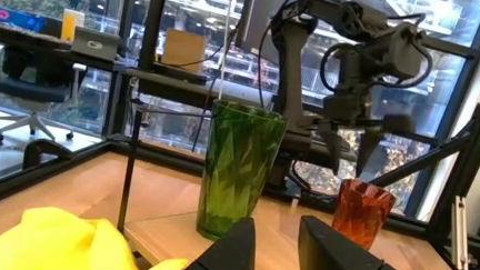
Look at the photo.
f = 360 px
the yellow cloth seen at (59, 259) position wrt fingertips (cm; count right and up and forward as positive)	[-18, -14, +18]
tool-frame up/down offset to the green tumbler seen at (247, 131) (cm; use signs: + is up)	-4
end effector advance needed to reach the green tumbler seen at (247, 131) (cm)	29
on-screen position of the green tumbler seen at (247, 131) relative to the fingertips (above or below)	above
